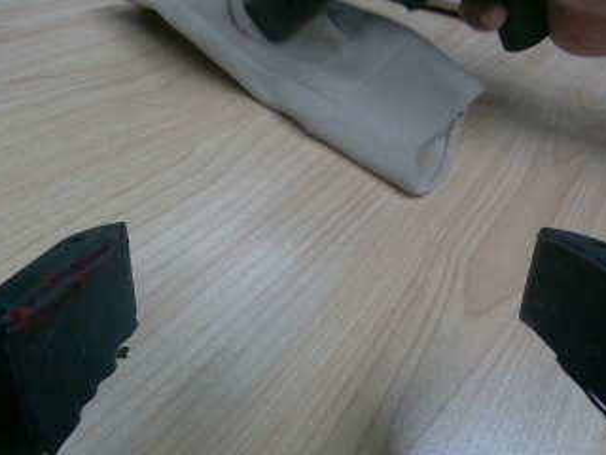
**Question:** please estimate depth for the spot at pixel [196, 330]
In mm, please. Format: JSON
**Answer:** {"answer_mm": 125}

**Question:** please estimate depth for the spot at pixel [353, 330]
In mm, please. Format: JSON
**Answer:** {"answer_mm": 134}

**Question:** please estimate depth for the spot at pixel [408, 69]
In mm, please. Format: JSON
**Answer:** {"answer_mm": 225}

**Question:** please estimate depth for the spot at pixel [402, 103]
In mm, please. Format: JSON
**Answer:** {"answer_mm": 217}

**Question:** please estimate depth for the spot at pixel [322, 69]
In mm, please. Format: JSON
**Answer:** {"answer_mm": 224}

**Question:** please estimate depth for the spot at pixel [93, 347]
In mm, please. Format: JSON
**Answer:** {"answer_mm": 71}

**Question:** Is the spot at pixel [84, 27] more distant from the camera than 110 millimeters? Format: JSON
**Answer:** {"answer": true}

**Question:** Judging from the image, how far is the spot at pixel [322, 69] from the spot at pixel [93, 347]? In mm, please. Format: JSON
**Answer:** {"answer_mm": 193}

